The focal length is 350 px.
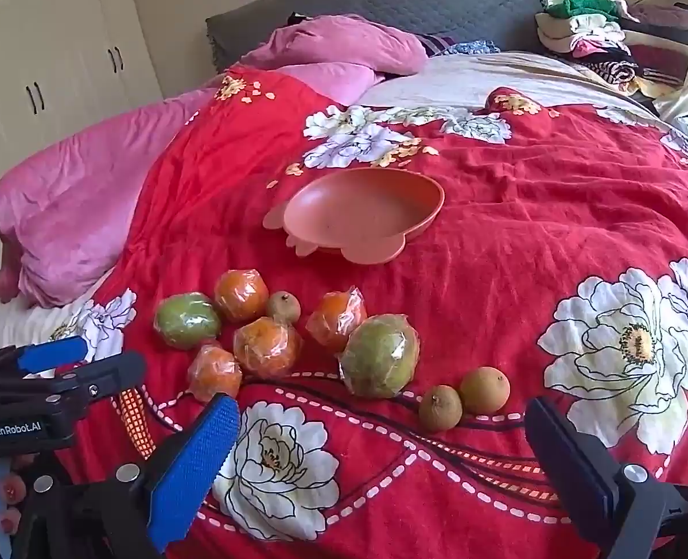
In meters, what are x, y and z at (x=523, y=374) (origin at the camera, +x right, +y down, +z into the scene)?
(0.100, 0.053, 0.173)

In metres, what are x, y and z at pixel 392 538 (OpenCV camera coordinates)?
(0.020, 0.120, 0.130)

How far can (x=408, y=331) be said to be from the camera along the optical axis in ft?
0.64

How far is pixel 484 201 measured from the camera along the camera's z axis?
31.1cm

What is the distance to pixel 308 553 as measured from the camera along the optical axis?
0.14 metres

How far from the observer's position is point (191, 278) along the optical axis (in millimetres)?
325

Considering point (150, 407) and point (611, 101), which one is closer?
point (150, 407)

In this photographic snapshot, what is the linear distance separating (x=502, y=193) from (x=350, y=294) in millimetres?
188

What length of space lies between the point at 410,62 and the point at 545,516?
1238 mm

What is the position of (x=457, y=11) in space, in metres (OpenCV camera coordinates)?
(0.589, -1.550, 1.504)

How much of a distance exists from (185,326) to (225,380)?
0.07m

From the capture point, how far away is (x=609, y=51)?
99.5cm

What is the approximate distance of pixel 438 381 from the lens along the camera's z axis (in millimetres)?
189

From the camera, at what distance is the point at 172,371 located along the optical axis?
0.24 meters

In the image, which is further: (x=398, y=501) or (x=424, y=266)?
(x=424, y=266)

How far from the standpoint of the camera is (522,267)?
8.55 inches

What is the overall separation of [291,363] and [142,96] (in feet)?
9.92

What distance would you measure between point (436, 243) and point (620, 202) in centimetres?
19.4

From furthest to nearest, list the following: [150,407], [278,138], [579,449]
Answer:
[278,138], [150,407], [579,449]

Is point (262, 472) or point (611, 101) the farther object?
point (611, 101)

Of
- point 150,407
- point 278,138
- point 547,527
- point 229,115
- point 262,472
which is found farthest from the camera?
point 278,138

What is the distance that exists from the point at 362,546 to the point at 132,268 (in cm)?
41.5

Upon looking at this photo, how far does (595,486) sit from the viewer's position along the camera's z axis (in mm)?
53
